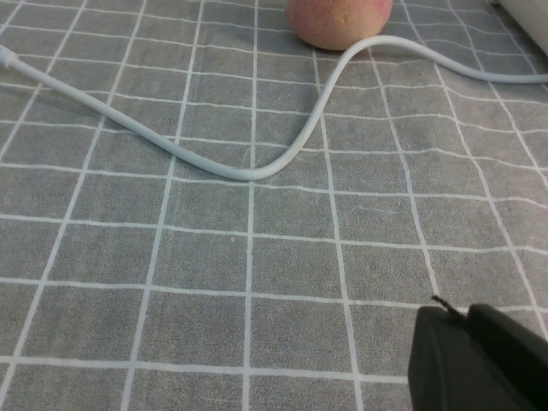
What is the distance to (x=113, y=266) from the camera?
223 mm

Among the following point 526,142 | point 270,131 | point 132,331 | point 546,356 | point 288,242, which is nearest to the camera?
point 546,356

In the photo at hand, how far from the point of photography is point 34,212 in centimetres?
23.5

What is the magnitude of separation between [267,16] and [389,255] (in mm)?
259

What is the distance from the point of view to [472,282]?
0.849 feet

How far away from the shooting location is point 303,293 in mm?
233

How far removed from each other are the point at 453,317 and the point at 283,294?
128 millimetres

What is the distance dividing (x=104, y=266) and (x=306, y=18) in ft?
0.829

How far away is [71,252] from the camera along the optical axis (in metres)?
0.223

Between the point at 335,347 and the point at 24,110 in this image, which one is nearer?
the point at 335,347

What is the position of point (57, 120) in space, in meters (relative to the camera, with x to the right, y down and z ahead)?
(-0.120, -0.047, 0.284)

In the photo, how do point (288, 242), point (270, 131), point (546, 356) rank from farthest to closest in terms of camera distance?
point (270, 131), point (288, 242), point (546, 356)

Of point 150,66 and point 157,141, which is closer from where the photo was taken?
point 157,141

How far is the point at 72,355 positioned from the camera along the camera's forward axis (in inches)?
7.50

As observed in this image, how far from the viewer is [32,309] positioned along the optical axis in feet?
0.658

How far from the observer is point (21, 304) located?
0.659 feet

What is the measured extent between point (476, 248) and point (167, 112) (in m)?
0.192

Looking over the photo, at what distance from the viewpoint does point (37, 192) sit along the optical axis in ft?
0.802

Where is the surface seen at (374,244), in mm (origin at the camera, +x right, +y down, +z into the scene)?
(51, 20, 264)

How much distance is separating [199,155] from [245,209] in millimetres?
48

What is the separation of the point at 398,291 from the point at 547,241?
0.106m

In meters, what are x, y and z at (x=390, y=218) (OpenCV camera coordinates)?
(0.062, 0.007, 0.280)

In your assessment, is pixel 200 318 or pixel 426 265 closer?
pixel 200 318
